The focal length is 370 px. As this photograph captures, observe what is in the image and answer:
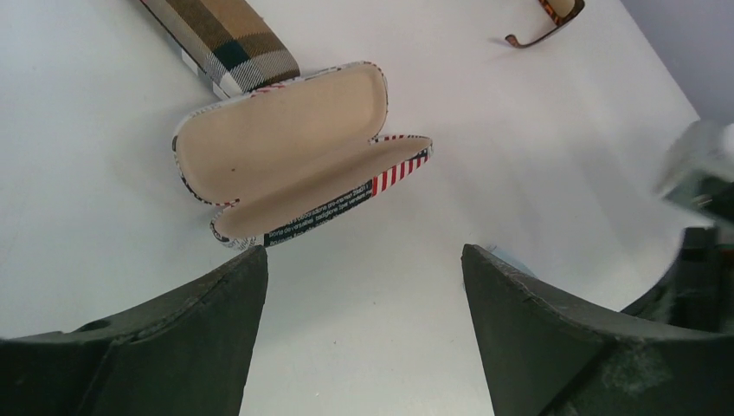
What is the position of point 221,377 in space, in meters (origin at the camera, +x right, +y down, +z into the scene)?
(-0.041, 0.046, 0.102)

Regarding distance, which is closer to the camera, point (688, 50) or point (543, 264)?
point (543, 264)

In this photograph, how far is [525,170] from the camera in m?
0.362

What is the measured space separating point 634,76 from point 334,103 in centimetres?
49.4

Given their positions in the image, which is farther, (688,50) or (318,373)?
(688,50)

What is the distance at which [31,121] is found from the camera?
0.214 m

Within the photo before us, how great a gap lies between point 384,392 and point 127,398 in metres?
0.195

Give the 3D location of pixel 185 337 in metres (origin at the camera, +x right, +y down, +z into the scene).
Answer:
(-0.041, 0.028, 0.082)

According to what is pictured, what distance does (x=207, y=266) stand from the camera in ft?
0.726

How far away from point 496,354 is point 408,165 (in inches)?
5.91

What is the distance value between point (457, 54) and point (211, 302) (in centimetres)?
37.3

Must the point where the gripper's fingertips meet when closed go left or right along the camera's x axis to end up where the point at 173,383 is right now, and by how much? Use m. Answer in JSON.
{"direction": "left", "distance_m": 0.039}

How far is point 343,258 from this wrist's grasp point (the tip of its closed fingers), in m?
0.109

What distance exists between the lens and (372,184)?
0.738 ft

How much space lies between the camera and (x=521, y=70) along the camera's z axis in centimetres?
42.4

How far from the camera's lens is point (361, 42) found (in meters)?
0.342

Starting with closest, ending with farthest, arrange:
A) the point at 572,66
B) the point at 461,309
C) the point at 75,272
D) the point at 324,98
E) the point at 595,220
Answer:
the point at 75,272, the point at 324,98, the point at 461,309, the point at 595,220, the point at 572,66

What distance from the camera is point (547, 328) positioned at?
0.080 metres

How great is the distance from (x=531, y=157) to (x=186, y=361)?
0.364 meters

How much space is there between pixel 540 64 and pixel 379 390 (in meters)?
0.408

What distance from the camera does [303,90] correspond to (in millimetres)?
242

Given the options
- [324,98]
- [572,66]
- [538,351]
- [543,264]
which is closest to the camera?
[538,351]

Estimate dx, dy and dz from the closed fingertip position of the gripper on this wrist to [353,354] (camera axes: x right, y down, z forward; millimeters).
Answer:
(-8, 73, 85)

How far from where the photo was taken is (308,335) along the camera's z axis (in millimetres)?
229

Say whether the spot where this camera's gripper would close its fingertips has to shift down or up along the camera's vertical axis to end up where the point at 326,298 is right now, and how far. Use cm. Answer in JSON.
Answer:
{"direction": "down", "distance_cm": 3.9}

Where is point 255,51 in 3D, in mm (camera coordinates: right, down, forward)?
(-77, -107, 250)

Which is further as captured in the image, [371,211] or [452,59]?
[452,59]
